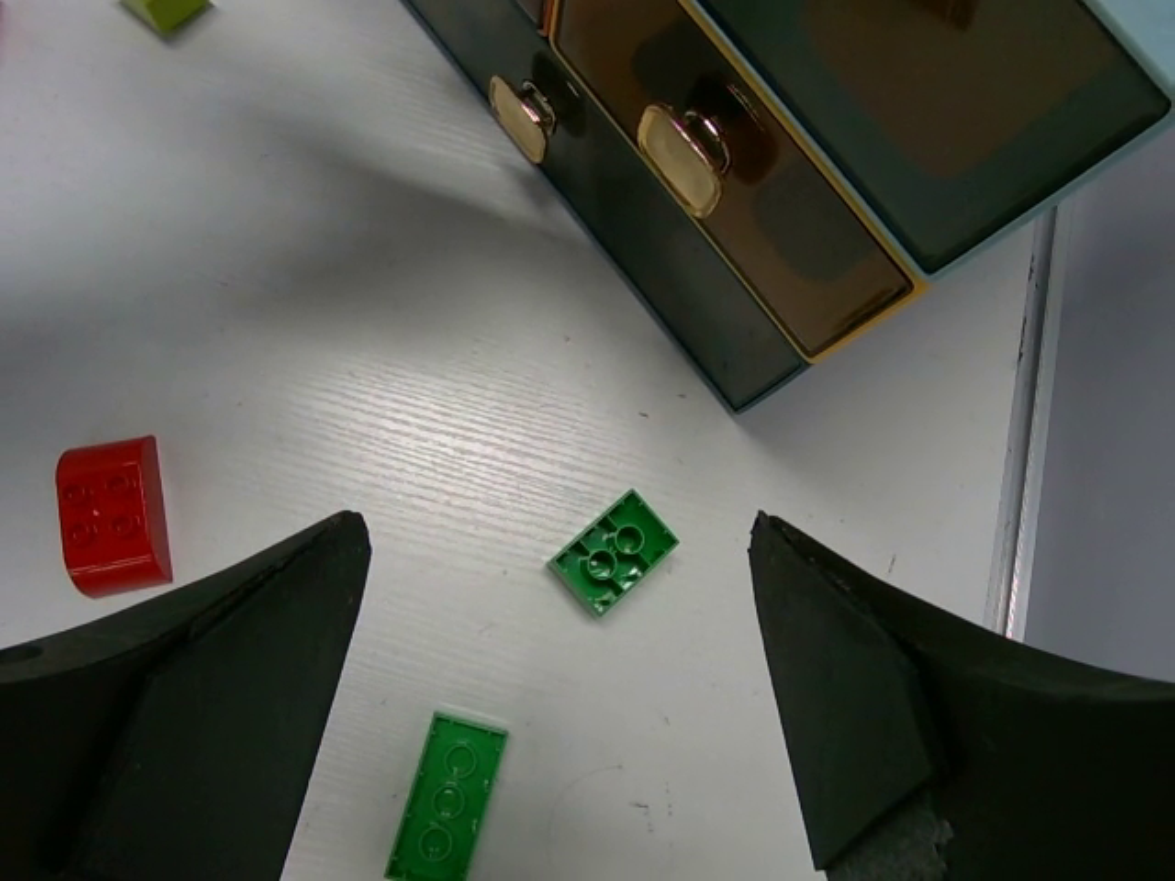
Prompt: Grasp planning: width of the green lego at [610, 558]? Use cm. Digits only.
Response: 3.2

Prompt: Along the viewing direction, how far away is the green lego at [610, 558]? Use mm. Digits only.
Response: 312

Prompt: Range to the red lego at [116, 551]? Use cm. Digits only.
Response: 28.0

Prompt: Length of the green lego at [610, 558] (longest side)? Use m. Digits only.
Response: 0.049

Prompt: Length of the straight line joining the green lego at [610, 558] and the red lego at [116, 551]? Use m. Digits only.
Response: 0.198

